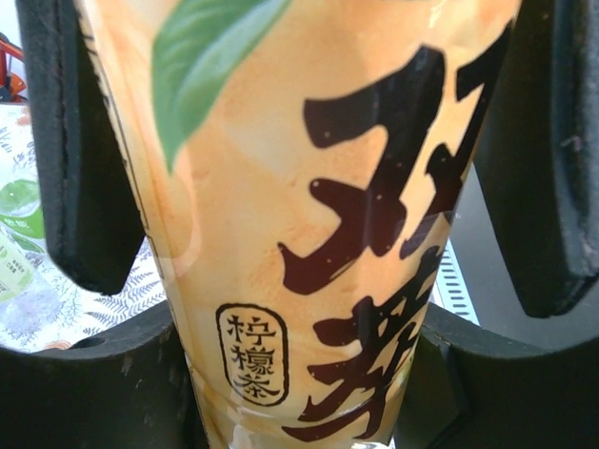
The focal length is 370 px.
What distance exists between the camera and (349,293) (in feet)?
0.20

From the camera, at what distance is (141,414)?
0.231ft

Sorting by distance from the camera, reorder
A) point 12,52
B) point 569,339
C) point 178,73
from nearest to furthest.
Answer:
point 178,73, point 569,339, point 12,52

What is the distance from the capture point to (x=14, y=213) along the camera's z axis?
41.4 centimetres

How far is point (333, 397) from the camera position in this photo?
0.247 ft

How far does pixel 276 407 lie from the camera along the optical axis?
76 millimetres

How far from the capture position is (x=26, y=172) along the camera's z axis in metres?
0.58

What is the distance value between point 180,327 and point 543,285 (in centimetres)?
6.4

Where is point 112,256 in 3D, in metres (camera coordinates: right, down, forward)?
(-0.030, 0.005, 0.059)

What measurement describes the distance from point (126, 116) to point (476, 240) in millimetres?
592

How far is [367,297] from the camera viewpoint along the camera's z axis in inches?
2.43

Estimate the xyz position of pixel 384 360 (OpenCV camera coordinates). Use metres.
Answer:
(0.017, 0.027, 0.074)

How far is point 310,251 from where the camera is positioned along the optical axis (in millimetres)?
55

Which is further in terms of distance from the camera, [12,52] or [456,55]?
[12,52]

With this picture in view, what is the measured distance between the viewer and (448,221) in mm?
62

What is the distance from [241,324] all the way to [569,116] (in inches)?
2.18

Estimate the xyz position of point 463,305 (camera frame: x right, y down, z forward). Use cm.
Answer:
(21.5, 10.6, 48.7)

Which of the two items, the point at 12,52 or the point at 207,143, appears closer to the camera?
the point at 207,143

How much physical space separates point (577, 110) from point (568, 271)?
18mm

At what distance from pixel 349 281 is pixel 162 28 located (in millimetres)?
43

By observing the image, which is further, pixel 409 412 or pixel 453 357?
pixel 409 412

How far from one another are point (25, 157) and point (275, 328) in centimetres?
70.6

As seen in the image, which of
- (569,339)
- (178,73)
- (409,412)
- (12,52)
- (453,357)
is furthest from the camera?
(12,52)
